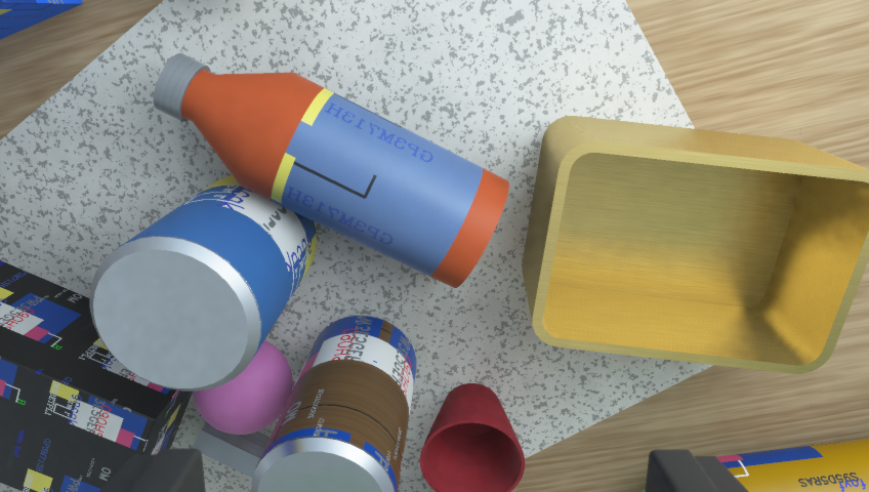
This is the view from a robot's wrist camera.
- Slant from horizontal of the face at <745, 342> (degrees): 90
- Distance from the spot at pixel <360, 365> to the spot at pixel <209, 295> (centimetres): 10
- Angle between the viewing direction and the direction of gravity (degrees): 21
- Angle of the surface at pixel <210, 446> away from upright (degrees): 90
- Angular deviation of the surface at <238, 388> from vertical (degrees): 56
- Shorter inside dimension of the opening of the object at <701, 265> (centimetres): 9
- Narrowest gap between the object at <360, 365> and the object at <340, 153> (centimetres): 5
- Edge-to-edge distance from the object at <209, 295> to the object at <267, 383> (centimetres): 2
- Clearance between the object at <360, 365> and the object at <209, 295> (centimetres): 3
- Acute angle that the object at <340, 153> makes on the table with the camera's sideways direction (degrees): 26
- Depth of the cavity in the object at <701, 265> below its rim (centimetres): 6
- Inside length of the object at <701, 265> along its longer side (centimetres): 13
